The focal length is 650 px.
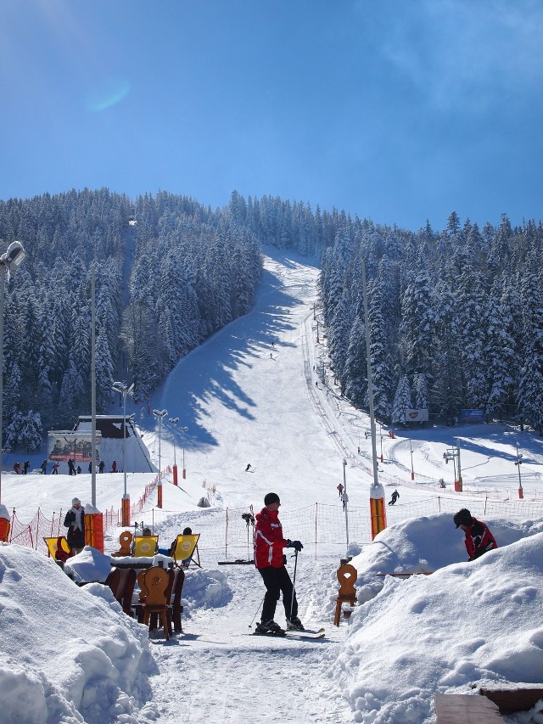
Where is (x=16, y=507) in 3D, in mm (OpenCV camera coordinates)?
(-10541, 5999, 26844)

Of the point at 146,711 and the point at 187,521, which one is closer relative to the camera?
the point at 146,711

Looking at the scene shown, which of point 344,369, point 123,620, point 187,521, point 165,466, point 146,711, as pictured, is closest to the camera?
point 146,711

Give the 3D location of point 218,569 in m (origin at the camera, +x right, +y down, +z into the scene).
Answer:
(-1.00, 3.92, 12.30)

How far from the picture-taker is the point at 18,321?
69.1 m

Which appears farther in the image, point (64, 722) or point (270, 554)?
point (270, 554)

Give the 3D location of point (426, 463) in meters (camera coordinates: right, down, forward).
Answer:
(11.51, 7.50, 48.25)

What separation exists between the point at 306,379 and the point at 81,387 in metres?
24.9

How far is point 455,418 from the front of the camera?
201ft

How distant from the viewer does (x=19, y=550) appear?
18.8ft

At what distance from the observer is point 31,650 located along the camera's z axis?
447 centimetres

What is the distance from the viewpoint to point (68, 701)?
4.14 m

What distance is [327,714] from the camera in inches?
188

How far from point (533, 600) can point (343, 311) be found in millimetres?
75186

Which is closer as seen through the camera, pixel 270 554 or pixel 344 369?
pixel 270 554

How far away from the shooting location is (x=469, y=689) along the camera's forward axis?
4273mm

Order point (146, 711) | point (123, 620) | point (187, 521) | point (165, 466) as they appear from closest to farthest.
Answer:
point (146, 711) < point (123, 620) < point (187, 521) < point (165, 466)

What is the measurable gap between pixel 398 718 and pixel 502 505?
74.7 feet

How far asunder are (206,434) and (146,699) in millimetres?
52320

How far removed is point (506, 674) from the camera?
441cm

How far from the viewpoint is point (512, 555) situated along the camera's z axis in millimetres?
5594

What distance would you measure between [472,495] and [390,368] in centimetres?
3219

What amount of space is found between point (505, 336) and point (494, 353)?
1.91 metres
